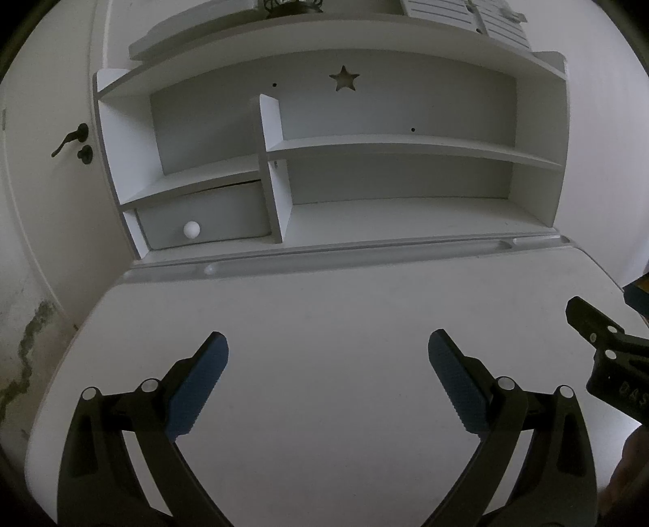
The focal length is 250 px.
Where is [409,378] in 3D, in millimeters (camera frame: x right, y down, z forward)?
(63, 78, 159)

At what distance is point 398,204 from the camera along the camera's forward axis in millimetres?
407

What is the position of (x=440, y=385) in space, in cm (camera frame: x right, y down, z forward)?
(8.4, 8.3, 14.9)

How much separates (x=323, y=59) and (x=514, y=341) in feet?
1.525

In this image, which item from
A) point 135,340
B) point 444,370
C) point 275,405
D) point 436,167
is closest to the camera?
point 444,370

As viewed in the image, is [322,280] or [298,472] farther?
[322,280]

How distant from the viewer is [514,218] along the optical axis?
34.3cm

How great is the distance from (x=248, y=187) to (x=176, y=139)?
0.774ft

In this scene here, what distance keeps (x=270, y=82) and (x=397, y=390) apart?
45.7 centimetres

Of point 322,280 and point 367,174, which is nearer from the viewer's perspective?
point 322,280

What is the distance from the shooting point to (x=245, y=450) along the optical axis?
127 millimetres

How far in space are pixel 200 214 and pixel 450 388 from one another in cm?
36.4

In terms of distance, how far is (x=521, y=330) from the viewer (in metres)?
0.167

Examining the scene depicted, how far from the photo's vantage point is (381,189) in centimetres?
42.6

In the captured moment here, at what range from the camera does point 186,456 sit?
0.389ft

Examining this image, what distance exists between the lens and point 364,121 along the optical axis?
1.211 ft

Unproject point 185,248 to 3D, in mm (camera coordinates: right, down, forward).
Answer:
(-215, -31, 352)

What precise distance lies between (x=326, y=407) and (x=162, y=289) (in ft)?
0.850

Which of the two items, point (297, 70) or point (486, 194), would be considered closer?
point (297, 70)

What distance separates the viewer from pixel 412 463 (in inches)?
4.31

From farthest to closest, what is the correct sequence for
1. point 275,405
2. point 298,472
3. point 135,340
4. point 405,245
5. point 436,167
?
point 436,167
point 405,245
point 135,340
point 275,405
point 298,472

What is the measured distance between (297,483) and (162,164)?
0.536 meters

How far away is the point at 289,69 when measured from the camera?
12.50 inches
